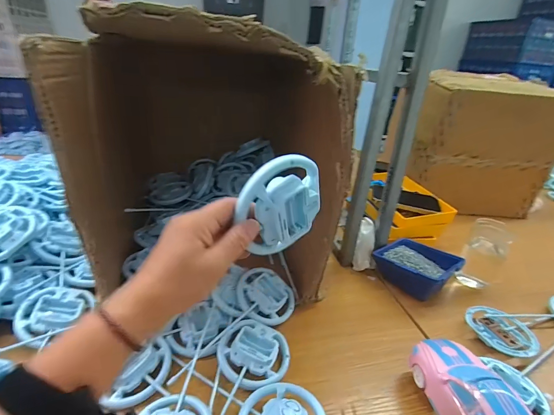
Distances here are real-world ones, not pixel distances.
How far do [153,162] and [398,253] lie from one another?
2.119 feet

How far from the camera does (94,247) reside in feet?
1.471

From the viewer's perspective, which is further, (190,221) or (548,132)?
(548,132)

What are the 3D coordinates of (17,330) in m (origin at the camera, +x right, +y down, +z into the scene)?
(-0.380, 0.180, 0.462)

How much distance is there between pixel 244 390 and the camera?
1.397 ft

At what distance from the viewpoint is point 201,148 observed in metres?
0.859

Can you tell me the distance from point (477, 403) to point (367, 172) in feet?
1.267

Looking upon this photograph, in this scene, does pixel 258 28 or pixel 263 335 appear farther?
pixel 263 335

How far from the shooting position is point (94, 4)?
1.051ft

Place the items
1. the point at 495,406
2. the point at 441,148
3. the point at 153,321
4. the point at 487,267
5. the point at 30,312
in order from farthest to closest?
the point at 441,148 → the point at 487,267 → the point at 30,312 → the point at 495,406 → the point at 153,321

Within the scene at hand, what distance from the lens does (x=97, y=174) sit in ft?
1.569

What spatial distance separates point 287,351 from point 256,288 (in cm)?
11.2

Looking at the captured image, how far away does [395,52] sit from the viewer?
505 mm

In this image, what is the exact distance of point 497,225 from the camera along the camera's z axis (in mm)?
591

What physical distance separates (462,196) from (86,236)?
1.061 meters

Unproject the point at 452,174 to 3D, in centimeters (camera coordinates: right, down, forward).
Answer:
(57.1, -10.9, 102.4)

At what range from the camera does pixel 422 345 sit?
439 millimetres

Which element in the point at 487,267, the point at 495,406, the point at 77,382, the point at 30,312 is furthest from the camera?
the point at 487,267

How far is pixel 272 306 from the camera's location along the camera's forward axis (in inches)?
20.91

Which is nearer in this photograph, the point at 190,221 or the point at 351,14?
the point at 190,221

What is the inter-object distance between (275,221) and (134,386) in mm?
321

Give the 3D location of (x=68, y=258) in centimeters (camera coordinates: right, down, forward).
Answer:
(-39.3, 9.6, 59.3)

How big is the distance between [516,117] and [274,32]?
74.2 cm
